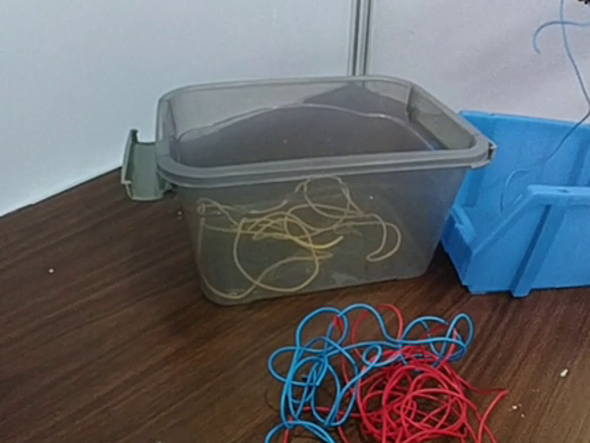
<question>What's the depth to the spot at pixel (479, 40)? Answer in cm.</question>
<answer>approx. 65.0 centimeters</answer>
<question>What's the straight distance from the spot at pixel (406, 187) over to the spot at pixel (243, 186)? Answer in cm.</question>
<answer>approx. 11.4 centimeters</answer>
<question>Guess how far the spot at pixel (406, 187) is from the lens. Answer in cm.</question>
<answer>approx. 30.5 centimeters</answer>
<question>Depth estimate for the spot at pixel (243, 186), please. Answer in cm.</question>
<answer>approx. 27.1 centimeters</answer>
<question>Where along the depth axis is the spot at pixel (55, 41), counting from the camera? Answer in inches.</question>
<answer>approx. 16.8 inches</answer>
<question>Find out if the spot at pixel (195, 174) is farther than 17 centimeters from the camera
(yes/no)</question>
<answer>yes</answer>
